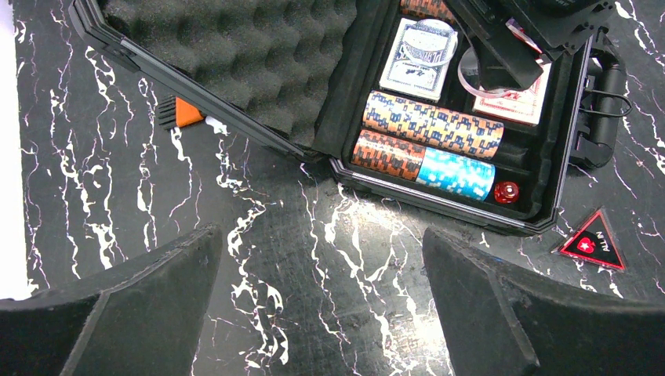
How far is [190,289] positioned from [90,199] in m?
0.372

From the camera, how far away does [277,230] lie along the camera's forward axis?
37.2 cm

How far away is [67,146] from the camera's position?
0.422 meters

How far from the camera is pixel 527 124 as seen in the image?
0.346m

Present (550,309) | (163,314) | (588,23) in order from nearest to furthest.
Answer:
(550,309) < (163,314) < (588,23)

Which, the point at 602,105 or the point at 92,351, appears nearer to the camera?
the point at 92,351

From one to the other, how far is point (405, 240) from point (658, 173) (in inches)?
10.64

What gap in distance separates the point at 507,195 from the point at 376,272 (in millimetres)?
151

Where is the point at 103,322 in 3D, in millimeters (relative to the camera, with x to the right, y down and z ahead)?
(-47, 28, 71)

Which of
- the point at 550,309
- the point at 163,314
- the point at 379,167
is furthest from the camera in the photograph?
the point at 379,167

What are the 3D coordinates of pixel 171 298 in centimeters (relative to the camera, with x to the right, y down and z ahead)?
(-4.7, 3.2, 10.2)

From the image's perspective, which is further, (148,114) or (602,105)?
(148,114)

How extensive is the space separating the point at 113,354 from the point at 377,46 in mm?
367

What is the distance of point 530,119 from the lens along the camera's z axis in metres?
0.343

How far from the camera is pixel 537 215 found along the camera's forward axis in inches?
12.24

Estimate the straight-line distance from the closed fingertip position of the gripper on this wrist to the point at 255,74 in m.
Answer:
0.191

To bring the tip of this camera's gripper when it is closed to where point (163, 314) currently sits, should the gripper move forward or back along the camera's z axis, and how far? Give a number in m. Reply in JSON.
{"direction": "back", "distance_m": 0.053}

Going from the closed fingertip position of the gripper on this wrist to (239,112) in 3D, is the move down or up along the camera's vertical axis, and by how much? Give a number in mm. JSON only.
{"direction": "up", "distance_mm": 79}

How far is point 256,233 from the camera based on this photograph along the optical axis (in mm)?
374

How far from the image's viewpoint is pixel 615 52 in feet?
1.173

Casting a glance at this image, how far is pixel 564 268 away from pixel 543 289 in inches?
12.79

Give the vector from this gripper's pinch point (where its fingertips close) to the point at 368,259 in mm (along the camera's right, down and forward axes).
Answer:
(47, 54, 207)

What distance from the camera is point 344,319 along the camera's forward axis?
1.130ft

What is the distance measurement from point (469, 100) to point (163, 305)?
1.162 ft

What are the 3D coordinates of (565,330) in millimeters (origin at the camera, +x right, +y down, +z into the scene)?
(44, 26, 61)

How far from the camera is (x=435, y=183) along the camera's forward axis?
32.8 cm

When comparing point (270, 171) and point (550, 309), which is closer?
point (550, 309)
